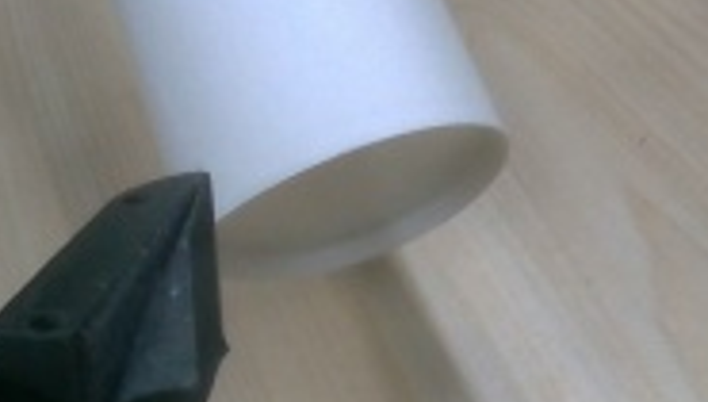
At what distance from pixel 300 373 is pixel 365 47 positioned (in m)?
0.081

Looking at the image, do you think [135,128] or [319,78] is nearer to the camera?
[319,78]

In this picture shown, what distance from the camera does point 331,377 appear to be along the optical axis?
17.2cm

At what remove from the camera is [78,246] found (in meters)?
0.080

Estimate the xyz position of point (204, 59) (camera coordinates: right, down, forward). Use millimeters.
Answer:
(-21, -20, 120)

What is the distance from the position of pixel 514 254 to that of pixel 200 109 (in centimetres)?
9.1

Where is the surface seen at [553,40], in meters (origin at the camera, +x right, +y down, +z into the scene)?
(0.056, -0.045, 0.229)

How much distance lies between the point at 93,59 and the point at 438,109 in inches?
6.01

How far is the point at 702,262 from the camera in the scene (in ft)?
0.589

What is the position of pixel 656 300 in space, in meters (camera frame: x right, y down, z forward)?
(0.065, 0.021, 0.175)

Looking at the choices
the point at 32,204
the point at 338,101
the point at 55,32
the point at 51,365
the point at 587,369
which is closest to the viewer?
the point at 51,365

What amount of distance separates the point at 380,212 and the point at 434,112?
30 mm

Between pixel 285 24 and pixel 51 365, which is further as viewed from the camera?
pixel 285 24

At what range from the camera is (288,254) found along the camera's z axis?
144 mm

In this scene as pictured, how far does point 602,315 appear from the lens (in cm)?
17.4

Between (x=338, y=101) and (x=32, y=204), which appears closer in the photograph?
(x=338, y=101)

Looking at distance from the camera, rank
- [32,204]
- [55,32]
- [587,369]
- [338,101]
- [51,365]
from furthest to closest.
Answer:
[55,32]
[32,204]
[587,369]
[338,101]
[51,365]

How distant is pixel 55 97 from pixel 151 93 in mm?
115

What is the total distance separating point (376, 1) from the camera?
0.396 ft

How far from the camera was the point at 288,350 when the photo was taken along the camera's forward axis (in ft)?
0.581

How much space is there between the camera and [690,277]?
0.178m

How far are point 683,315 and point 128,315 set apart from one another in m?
0.134

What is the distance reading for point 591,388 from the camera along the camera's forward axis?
0.165 m
